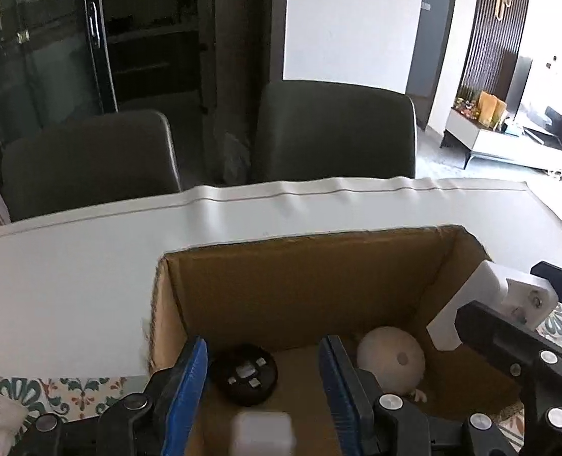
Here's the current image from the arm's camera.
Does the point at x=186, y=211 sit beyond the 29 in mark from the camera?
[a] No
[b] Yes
[a]
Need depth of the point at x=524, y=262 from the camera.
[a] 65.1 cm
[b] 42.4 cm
[b]
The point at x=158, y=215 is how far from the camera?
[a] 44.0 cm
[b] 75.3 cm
[a]
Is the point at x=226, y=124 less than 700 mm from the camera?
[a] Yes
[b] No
[b]
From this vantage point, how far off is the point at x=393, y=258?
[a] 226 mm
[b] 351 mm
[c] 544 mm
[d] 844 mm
[a]
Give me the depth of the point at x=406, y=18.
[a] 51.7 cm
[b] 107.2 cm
[b]
